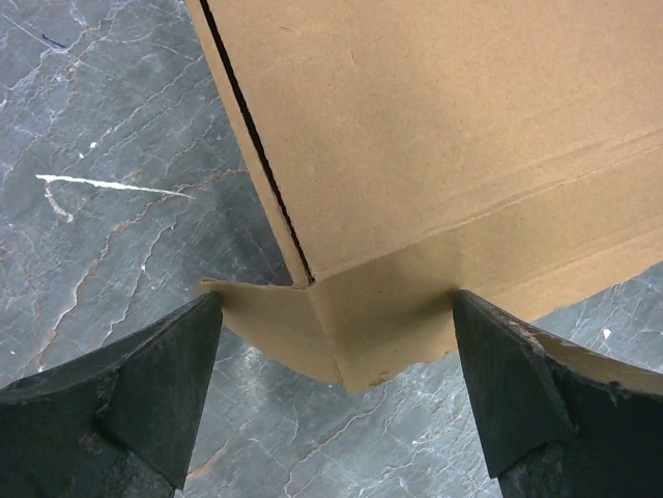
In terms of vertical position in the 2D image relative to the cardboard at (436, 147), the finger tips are further down.
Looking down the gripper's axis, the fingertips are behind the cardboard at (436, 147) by 0.032m.
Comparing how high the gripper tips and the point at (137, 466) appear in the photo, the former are higher.
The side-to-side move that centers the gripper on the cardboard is 0.036m right.
